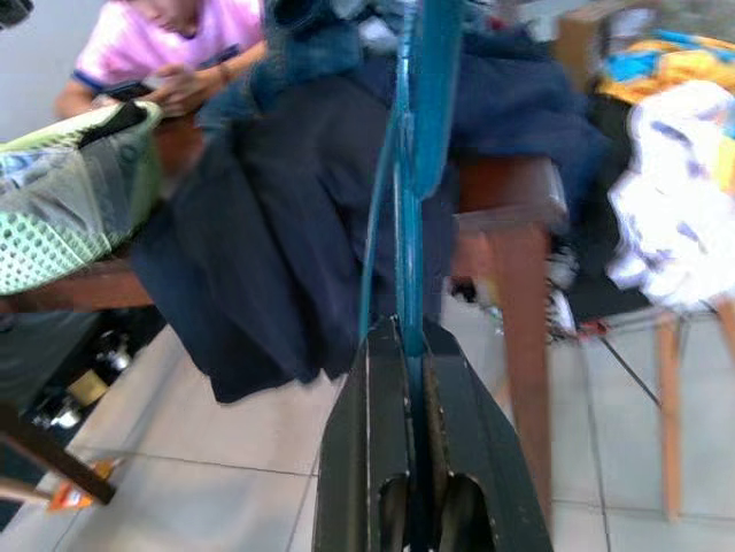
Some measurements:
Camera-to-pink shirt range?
38.8 inches
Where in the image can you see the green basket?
[69, 190]
